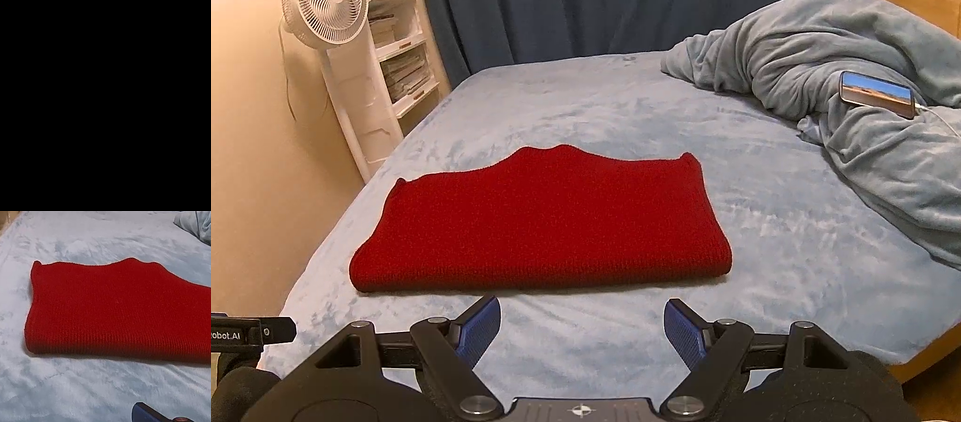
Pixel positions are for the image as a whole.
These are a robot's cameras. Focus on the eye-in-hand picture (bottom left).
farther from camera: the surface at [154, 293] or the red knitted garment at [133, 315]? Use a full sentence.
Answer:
Measured from the camera, the farther of the surface at [154, 293] and the red knitted garment at [133, 315] is the surface at [154, 293].
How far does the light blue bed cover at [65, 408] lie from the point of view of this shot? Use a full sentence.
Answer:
The light blue bed cover at [65, 408] lies at roughly 0.293 metres from the camera.
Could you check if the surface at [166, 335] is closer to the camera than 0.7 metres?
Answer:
Yes
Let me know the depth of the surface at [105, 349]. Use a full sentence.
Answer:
The distance between the lens and the surface at [105, 349] is 0.370 metres.
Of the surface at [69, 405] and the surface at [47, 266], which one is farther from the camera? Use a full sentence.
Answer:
For the surface at [47, 266] versus the surface at [69, 405], the deeper object is the surface at [47, 266].
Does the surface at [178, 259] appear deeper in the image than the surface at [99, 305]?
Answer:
Yes
